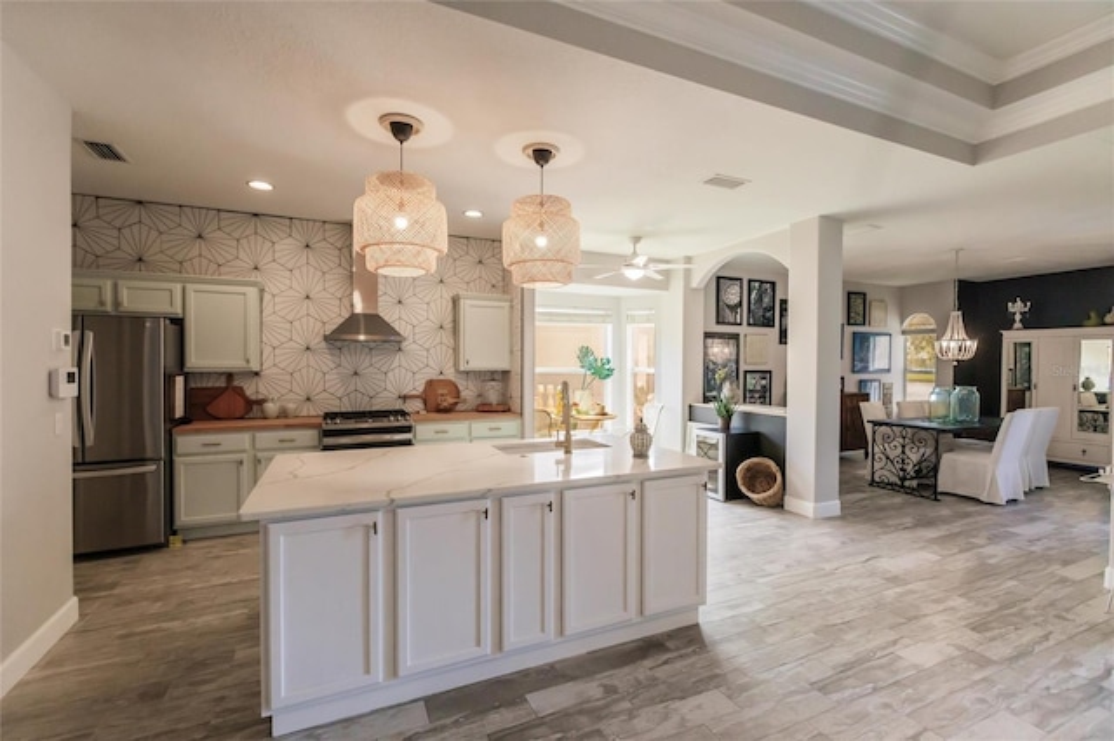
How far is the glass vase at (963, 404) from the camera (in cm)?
566.8
